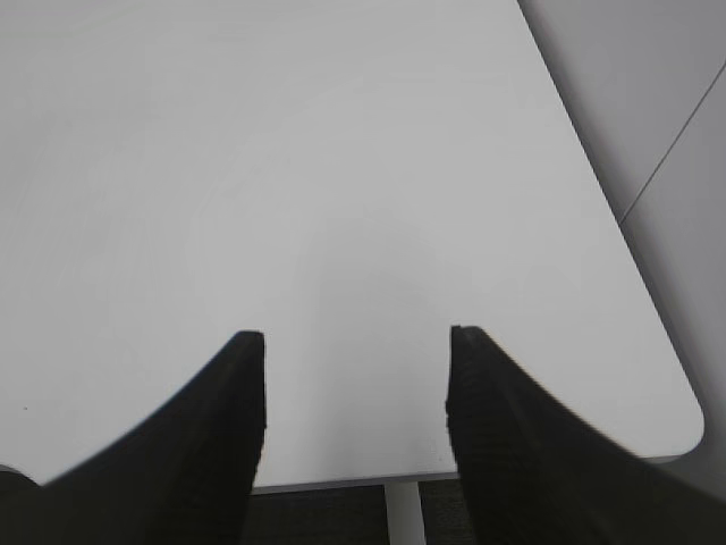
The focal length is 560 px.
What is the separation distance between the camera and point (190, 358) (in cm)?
37.3

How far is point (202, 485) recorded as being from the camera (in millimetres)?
76

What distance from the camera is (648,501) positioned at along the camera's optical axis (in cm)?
6.2

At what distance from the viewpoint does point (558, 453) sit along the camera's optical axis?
2.89 inches

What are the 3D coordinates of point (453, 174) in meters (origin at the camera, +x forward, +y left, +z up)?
(0.490, -0.077, 0.068)

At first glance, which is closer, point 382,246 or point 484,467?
point 484,467

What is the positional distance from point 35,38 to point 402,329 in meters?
0.484

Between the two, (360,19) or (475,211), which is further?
(360,19)

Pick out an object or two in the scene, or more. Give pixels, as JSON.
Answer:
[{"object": "white table leg", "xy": [405, 513]}]

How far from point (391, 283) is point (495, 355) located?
1.036 feet

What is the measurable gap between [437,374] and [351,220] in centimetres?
14.5

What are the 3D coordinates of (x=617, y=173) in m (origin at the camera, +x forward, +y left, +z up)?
(0.531, -0.239, 0.075)

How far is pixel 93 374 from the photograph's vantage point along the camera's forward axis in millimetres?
362

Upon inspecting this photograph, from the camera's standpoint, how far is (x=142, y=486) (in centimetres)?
6.7

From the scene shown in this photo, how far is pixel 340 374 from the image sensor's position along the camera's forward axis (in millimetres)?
372

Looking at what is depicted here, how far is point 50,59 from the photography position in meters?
0.549

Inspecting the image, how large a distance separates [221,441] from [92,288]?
35.7 cm

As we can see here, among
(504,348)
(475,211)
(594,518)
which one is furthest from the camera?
(475,211)
